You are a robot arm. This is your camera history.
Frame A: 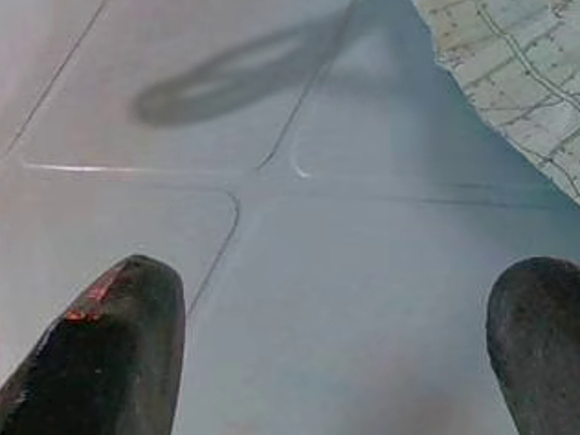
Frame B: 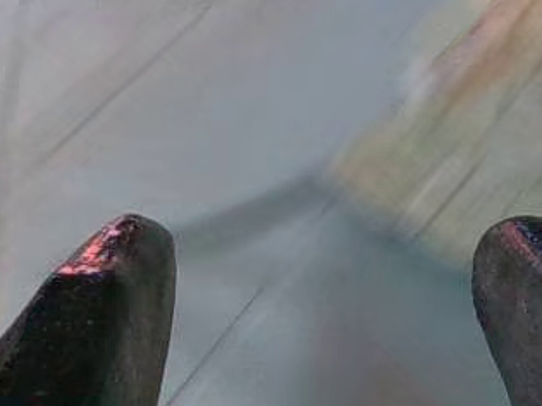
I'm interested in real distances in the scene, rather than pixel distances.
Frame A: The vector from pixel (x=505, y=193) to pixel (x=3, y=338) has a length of 146 millimeters.
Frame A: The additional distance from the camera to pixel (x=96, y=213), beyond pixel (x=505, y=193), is 62 millimeters.
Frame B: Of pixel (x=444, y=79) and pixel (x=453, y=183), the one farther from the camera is pixel (x=444, y=79).
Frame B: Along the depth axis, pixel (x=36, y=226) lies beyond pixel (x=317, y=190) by 34 millimeters.
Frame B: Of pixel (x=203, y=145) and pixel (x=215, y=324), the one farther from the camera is pixel (x=203, y=145).
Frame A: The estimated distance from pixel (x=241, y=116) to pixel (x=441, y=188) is 72 millimeters.
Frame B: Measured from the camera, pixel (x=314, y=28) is 257 millimeters away.
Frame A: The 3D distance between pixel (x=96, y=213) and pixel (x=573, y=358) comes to 173 millimeters.
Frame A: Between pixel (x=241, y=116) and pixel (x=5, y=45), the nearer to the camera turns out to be pixel (x=241, y=116).
